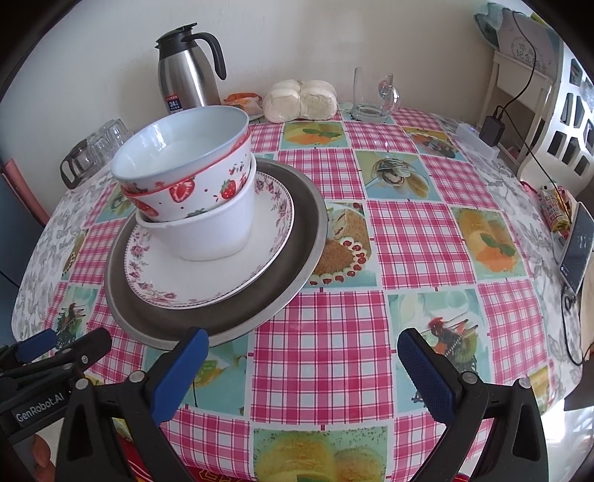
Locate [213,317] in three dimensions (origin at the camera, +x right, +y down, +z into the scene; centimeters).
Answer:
(-7.3, 4.7, 17.6)

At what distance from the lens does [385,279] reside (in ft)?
0.727

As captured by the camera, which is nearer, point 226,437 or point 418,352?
point 418,352

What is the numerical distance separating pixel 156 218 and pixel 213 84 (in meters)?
0.438

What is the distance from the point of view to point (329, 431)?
0.152 m

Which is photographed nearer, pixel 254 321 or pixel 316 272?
pixel 254 321

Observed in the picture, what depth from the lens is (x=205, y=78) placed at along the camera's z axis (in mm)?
338

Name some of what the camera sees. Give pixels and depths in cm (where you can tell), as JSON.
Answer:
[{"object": "tilted strawberry-pattern bowl", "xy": [185, 163], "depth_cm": 11.2}, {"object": "phone", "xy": [575, 248]}, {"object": "glass mug", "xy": [371, 96]}, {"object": "floral-rimmed white plate", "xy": [208, 281], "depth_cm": 18.8}, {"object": "plain white bowl", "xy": [208, 233], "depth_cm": 16.1}, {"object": "steel thermos jug", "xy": [185, 77]}]

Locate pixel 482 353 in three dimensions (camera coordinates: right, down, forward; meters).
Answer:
(0.190, 0.096, 0.168)

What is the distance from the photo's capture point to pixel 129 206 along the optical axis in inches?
12.46

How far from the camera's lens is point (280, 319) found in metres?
0.207

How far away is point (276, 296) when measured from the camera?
166 millimetres

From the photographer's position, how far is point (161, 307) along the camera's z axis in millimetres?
147

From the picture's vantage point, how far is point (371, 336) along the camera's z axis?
0.633 feet

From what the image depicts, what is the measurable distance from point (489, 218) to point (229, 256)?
36.1cm

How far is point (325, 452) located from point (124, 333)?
0.246 meters

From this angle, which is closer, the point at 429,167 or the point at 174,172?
the point at 174,172

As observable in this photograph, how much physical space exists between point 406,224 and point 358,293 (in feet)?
0.374
